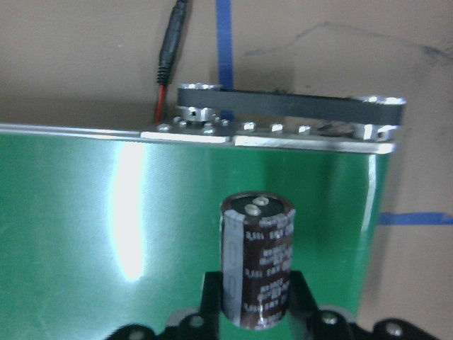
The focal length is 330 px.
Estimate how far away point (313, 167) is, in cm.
16.5
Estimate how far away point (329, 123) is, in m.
0.17
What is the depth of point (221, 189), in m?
0.17
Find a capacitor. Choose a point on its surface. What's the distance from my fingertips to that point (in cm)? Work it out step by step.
Where the fingertips would meet: at (252, 290), depth ≈ 16.0 cm
Capacitor: at (257, 222), depth ≈ 12.2 cm
Forward = object depth - fingertip depth = 12.2 - 16.0 = -3.8 cm
Right of the fingertips ≈ -0.1 cm
Down from the fingertips ≈ -4.0 cm
Total distance = √(forward² + right² + down²) = √((-3.8)² + (-0.1)² + (-4.0)²) = 5.5 cm
